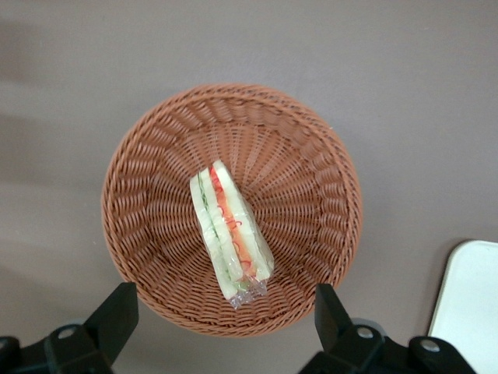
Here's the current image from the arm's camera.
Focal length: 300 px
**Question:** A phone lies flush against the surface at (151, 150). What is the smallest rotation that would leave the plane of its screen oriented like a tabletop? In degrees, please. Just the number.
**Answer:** 62

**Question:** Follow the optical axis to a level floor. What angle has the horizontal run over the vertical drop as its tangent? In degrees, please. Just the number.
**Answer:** 9

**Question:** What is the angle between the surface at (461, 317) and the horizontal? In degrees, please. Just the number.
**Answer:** 1

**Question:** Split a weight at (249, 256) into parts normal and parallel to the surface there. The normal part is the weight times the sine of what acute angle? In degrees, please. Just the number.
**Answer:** 57

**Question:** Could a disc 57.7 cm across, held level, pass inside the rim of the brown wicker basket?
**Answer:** no

